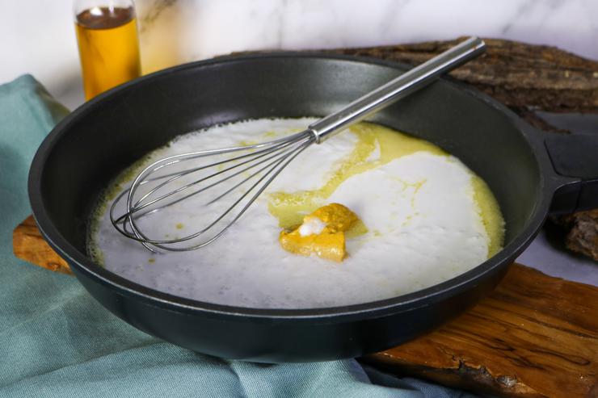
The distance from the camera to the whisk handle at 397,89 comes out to 70.8 centimetres.
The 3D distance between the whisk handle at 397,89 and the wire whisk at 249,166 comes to 10.3 centimetres.
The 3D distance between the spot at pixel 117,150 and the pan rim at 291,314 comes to 22.4 centimetres.
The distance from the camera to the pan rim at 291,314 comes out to 55.4 centimetres.
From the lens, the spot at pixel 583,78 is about 79.8 centimetres away.
